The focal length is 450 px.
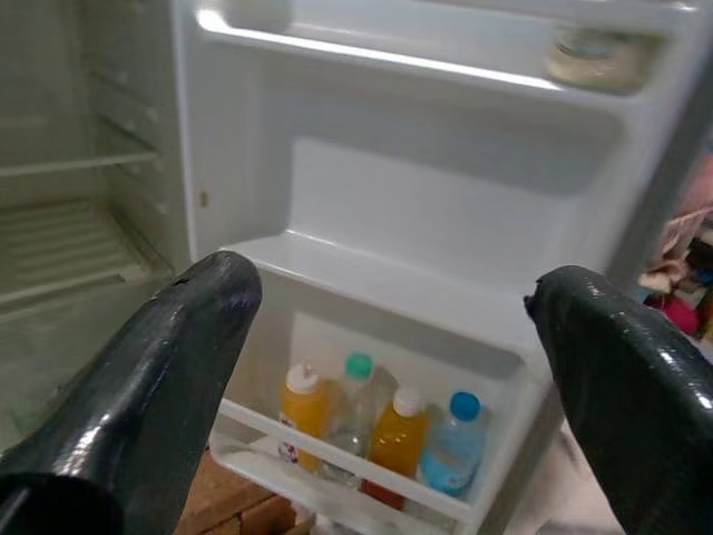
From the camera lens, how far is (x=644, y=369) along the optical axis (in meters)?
0.067

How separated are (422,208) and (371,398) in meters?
0.217

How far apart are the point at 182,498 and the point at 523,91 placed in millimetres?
284

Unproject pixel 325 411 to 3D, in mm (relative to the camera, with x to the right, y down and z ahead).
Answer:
(-36, 169, 515)

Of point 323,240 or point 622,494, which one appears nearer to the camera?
point 622,494

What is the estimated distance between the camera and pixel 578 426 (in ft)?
0.274

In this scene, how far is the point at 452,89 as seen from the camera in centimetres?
34.1

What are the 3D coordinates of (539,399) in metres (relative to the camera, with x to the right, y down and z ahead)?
(0.147, 0.108, 0.359)

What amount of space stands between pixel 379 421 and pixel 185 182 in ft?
1.030

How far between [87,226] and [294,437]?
47.8cm

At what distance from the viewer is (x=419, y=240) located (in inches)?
16.51

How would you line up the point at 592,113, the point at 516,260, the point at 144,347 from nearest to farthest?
the point at 144,347, the point at 592,113, the point at 516,260

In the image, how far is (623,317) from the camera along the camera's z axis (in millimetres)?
74

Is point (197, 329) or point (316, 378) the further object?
point (316, 378)

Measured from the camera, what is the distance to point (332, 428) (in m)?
0.514

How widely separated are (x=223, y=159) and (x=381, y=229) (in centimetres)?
16.1

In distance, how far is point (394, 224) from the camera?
424 mm

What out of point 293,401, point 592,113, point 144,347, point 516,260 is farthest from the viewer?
point 293,401

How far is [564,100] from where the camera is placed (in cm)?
27.2

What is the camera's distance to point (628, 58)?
255 mm

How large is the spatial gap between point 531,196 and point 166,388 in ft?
1.135

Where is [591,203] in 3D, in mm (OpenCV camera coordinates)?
(173, -45, 331)

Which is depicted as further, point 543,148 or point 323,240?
point 323,240
